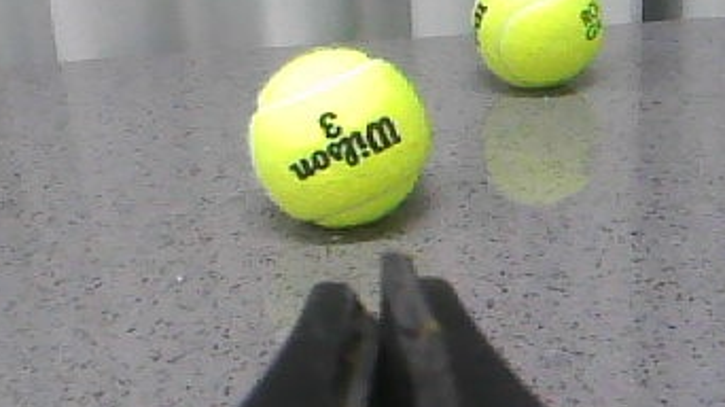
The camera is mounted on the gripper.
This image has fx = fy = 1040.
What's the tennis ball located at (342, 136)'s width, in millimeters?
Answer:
64
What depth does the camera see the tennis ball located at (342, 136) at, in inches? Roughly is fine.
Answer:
14
